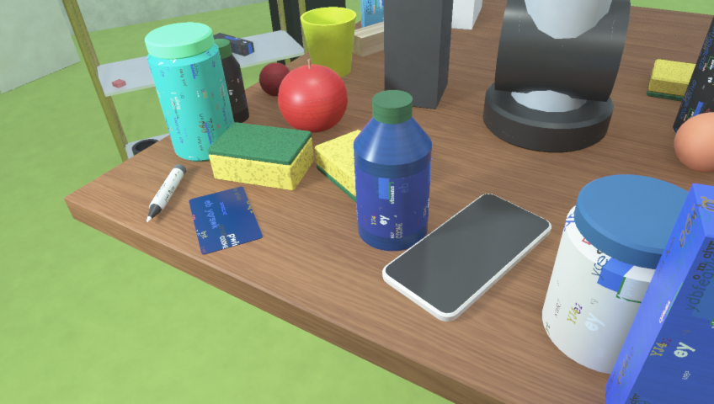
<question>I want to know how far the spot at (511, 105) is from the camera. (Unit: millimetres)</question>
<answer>Approx. 562 millimetres.</answer>
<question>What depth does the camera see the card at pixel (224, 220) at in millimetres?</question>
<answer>Approx. 481 millimetres.</answer>
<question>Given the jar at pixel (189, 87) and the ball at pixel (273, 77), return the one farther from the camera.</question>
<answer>The ball.</answer>
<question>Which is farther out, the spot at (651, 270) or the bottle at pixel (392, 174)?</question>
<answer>The bottle at pixel (392, 174).</answer>
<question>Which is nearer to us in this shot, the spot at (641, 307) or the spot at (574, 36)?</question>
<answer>The spot at (641, 307).</answer>
